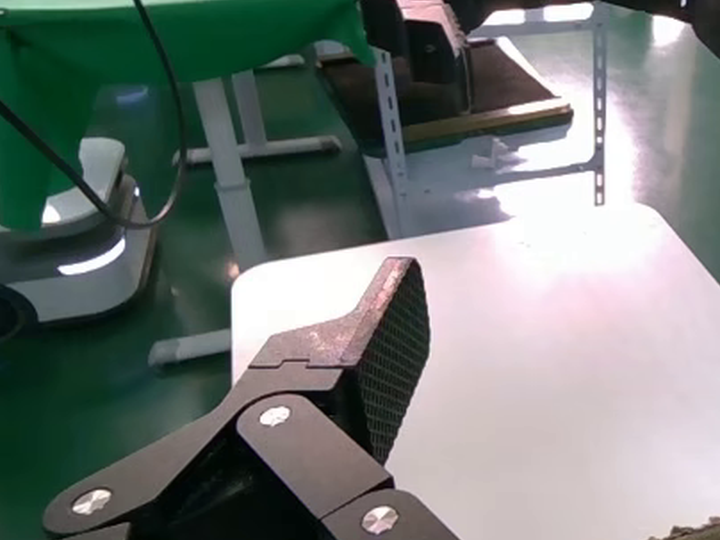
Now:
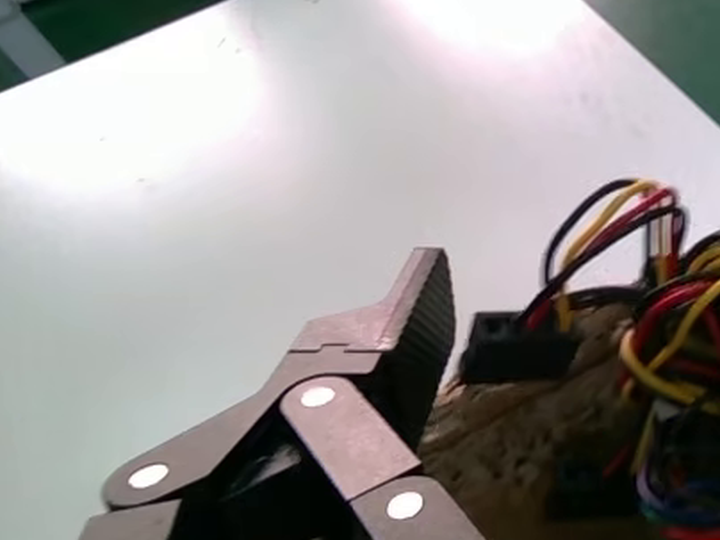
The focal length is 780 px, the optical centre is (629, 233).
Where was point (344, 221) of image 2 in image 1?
[549, 411]
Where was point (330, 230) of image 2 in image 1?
[539, 415]
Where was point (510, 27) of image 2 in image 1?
[673, 300]
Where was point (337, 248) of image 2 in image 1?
[544, 429]
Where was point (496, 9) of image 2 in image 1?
[663, 284]
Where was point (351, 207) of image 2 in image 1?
[555, 402]
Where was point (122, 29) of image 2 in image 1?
[272, 202]
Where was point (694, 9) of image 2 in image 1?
out of view
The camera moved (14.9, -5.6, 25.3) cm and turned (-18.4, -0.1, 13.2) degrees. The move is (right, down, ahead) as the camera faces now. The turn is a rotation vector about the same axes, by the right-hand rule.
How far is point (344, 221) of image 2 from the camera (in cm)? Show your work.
Match in image 1: (549, 411)
Lens distortion: small
With the camera's turn undone = (549, 411) rotated by (18.4, 0.1, -13.2) degrees = (565, 173)
Disparity in x = 565 - 344 = 221 px
Pixels from centre = 565 - 629 = -64 px
Depth = (focal length × move right - pixels from centre × move ahead) / disparity = (780 × 14.9 - (-64) × 25.3) / 221 = (11622 - (-1619.2)) / 221 = 13241.2 / 221 = 59.9 cm
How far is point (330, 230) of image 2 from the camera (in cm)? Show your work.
Match in image 1: (539, 415)
Lens distortion: small
With the camera's turn undone = (539, 415) rotated by (18.4, 0.1, -13.2) degrees = (557, 178)
Disparity in x = 557 - 330 = 227 px
Pixels from centre = 557 - 629 = -72 px
Depth = (focal length × move right - pixels from centre × move ahead) / disparity = (780 × 14.9 - (-72) × 25.3) / 227 = (11622 - (-1821.6)) / 227 = 13443.6 / 227 = 59.2 cm
